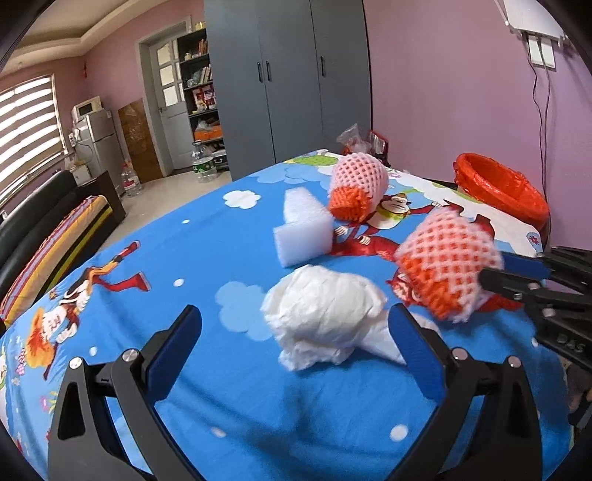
> What's the range from the camera to the point at (155, 199)?
Close to 212.0 centimetres.
> Checking: how far is the point at (150, 92) from my camera right now?
206.3 centimetres or so.
> The point at (273, 202) is how far from the camera?
37.0 centimetres.
